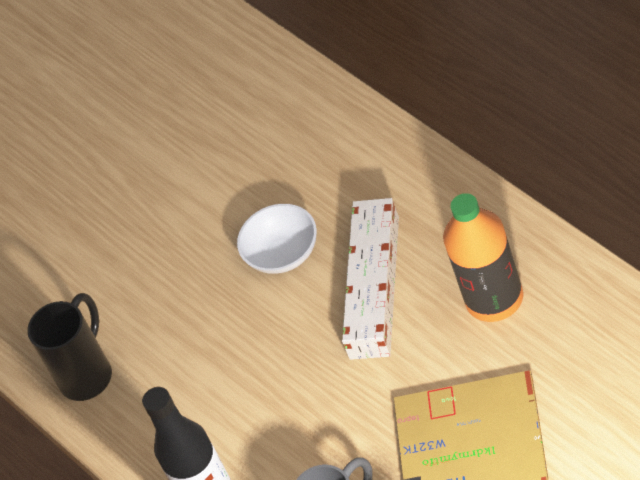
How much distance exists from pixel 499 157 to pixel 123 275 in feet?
3.044

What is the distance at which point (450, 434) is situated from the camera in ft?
9.127

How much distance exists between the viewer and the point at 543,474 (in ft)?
8.937

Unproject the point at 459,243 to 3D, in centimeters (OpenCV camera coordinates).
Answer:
(15.4, 0.4, 277.3)

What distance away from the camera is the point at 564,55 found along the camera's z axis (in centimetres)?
388.6

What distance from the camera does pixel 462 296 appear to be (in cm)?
287.1

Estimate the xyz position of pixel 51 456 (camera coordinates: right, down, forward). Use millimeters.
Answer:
(-392, 316, 3676)

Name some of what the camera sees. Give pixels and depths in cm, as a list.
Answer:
- box [370,279]: 290.0 cm
- bottle [181,441]: 267.5 cm

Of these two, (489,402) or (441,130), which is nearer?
(489,402)

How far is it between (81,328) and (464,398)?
444mm

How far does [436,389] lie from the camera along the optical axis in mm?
2821

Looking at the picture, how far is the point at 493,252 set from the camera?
2.778 metres

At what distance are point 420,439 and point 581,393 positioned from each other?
0.609ft

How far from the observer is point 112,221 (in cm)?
309.5

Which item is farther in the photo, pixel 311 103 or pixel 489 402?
pixel 311 103

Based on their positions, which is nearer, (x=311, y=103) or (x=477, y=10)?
(x=311, y=103)

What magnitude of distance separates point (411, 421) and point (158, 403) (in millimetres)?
322

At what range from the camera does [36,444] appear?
12.121ft
